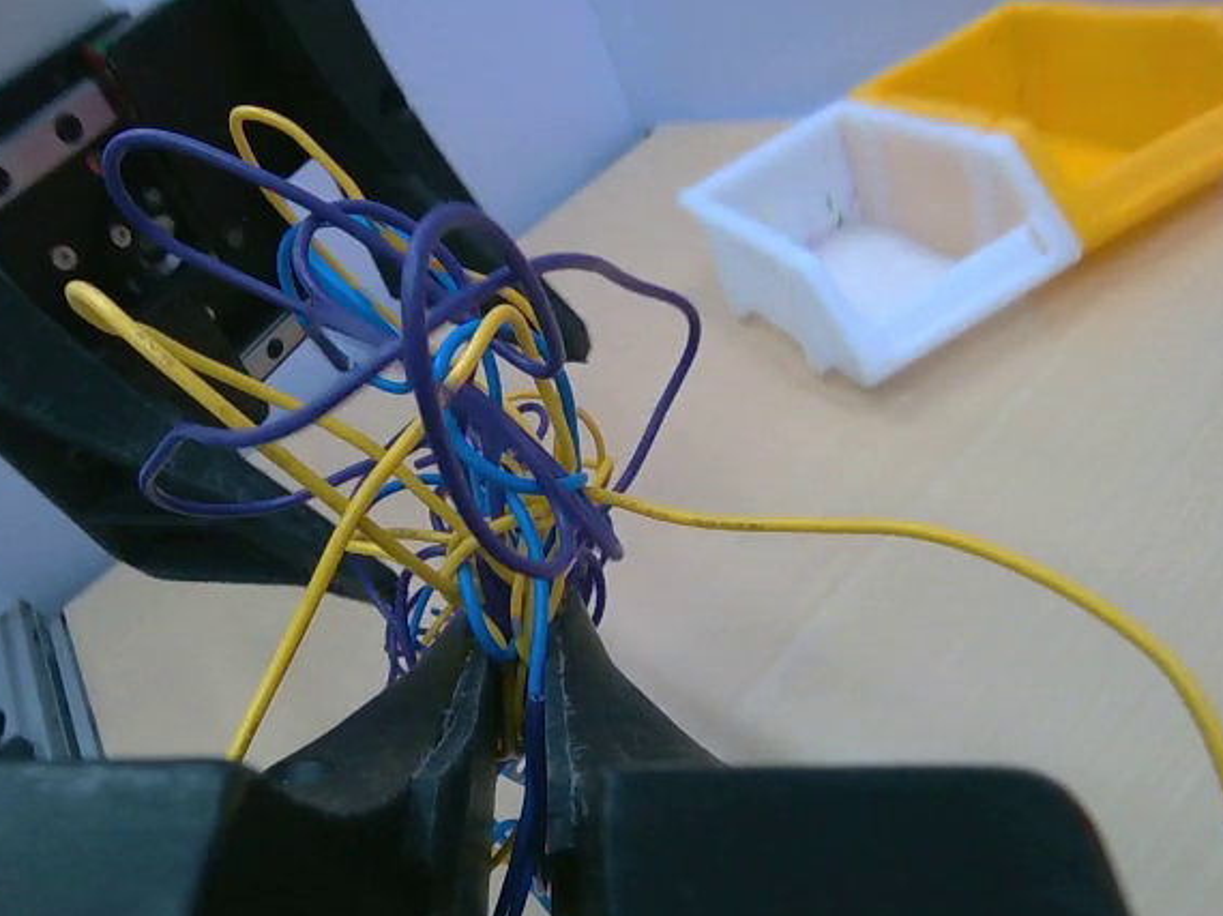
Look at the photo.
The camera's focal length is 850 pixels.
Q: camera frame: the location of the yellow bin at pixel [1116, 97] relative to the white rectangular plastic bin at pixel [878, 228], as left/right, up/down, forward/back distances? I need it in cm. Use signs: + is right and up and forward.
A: [+11.1, +5.4, -6.2]
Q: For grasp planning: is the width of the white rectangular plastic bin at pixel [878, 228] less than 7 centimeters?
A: no
